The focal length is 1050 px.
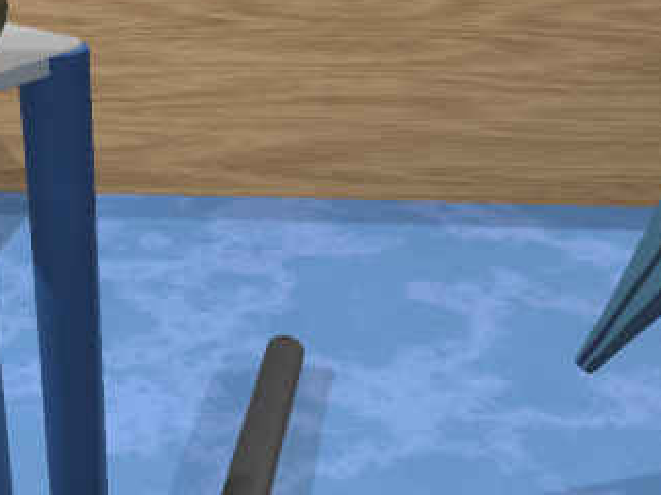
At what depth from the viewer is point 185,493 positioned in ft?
1.831

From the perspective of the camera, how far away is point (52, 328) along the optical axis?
1.370ft

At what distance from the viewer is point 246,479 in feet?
1.752

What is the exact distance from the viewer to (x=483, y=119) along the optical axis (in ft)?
3.027

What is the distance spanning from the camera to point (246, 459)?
1.803 ft

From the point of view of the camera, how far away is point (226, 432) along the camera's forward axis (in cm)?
61.3

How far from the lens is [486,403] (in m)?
0.663
